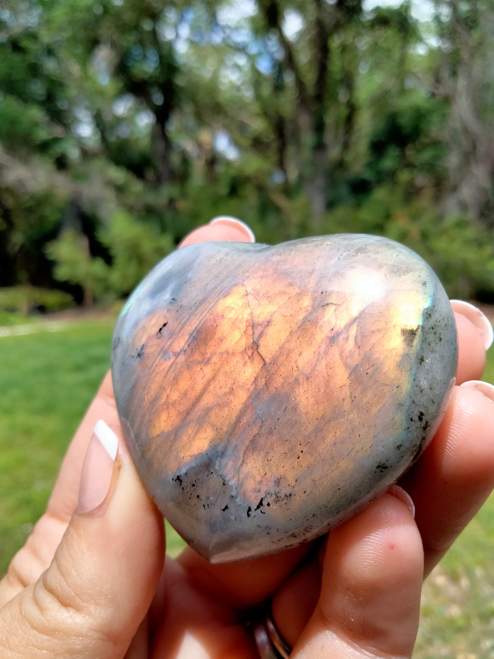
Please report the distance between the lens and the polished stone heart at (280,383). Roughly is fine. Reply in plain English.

Maybe 0.10 m.

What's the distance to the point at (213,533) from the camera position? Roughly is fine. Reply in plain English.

Approximately 0.10 m.

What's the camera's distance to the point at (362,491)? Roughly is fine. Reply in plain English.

Roughly 0.09 m.

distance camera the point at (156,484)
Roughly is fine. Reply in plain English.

Close to 0.10 m.

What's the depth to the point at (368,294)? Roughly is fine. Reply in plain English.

Somewhere near 0.10 m.

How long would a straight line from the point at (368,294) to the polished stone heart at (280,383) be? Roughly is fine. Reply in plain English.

My estimate is 0.02 m.

